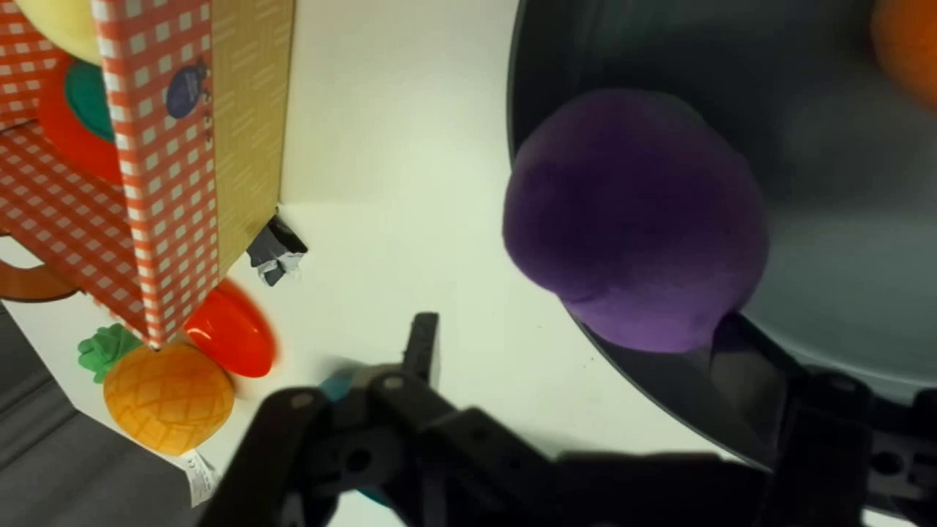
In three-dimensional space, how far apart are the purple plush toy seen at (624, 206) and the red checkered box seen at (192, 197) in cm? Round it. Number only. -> 17
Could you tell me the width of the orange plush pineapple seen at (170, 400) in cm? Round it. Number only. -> 9
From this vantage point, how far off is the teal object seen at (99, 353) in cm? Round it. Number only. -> 48
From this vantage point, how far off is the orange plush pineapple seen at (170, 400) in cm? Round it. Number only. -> 42
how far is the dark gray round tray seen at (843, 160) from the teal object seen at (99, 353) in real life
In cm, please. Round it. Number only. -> 55
